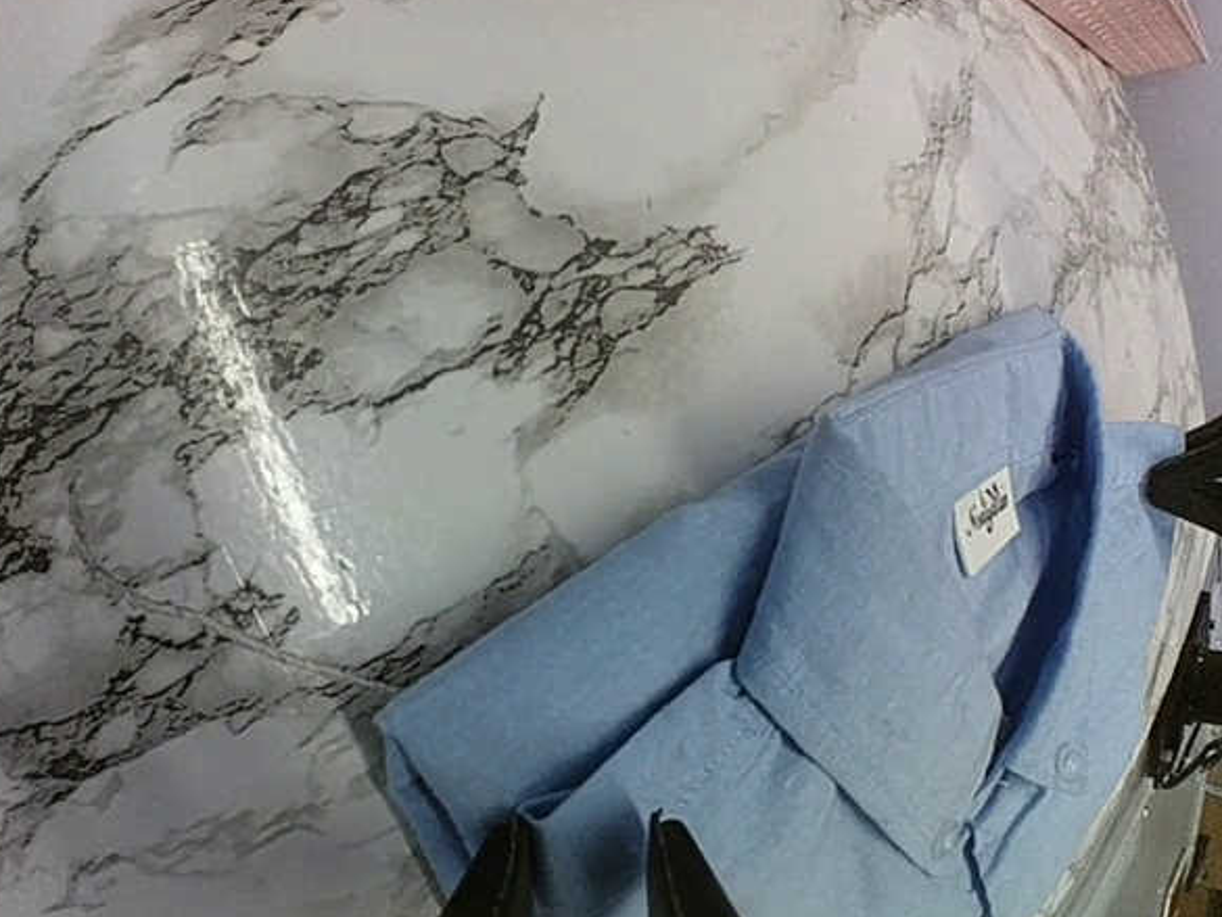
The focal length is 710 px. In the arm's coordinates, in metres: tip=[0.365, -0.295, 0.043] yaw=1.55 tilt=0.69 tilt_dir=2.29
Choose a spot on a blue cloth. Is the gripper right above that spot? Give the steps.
Blue cloth: pixel (888, 738)
Where the gripper would land: (579, 844)
Gap right in the picture ≈ 0.075 m
Gap up in the picture ≈ -0.001 m
Picture right, in the arm's axes = (cos(yaw), sin(yaw)) = (cos(1.55), sin(1.55)) = (0.021, 1.000)
Picture up, in the arm's axes = (-sin(yaw), cos(yaw)) = (-1.000, 0.021)
Move = gap right × picture right + gap up × picture up = 0.075 × (0.021, 1.000) + (-0.001) × (-1.000, 0.021) = (0.003, 0.075) m
New position = tip + move = (0.365, -0.295) + (0.003, 0.075) = (0.368, -0.220) m
Distance to move = √(0.003² + 0.075²) = 0.075 m
Lined up (within 0.02 m)? 0.075 ≥ 0.02, so no
